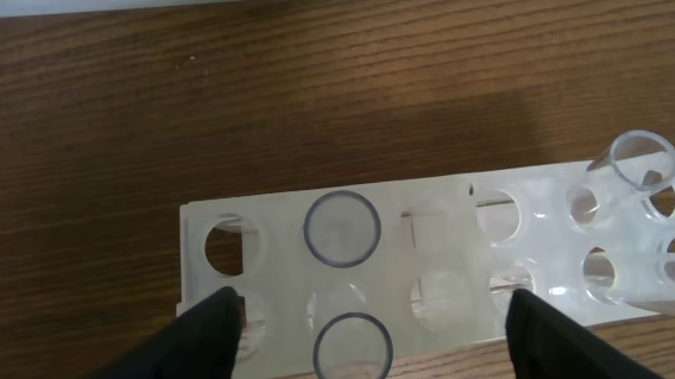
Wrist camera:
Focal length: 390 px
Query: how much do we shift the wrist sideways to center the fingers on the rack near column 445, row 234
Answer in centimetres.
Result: 2.2 cm right
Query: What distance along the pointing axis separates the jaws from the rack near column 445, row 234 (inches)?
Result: Approx. 1.3 in
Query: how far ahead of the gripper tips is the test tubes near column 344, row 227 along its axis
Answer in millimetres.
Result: Approx. 30 mm
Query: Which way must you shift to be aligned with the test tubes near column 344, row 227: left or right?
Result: Left
